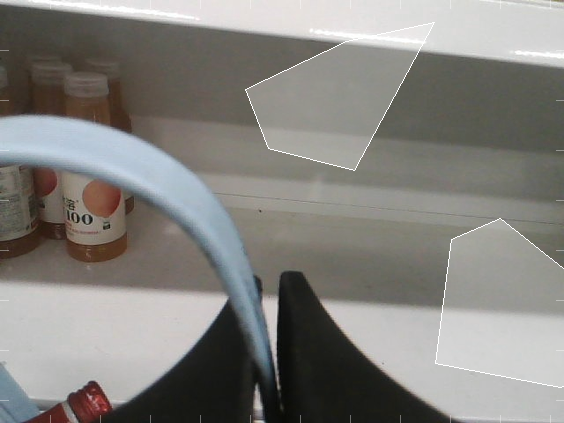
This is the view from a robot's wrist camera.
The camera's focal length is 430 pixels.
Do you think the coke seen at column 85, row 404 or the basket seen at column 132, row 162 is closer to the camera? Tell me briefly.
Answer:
It looks like the basket is nearer.
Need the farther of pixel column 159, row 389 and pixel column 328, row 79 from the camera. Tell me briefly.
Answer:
Pixel column 328, row 79 is the farther one.
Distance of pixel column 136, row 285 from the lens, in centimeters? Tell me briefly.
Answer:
Depth: 43.4 cm.
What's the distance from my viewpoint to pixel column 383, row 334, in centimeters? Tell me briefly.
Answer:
Approximately 42.3 cm.
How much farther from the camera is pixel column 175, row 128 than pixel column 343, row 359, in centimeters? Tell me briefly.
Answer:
By about 52.5 cm.
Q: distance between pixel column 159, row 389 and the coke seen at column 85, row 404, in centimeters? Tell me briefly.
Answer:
About 23.3 cm.
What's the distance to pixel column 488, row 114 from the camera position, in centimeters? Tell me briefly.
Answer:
Somewhere near 59.9 cm.
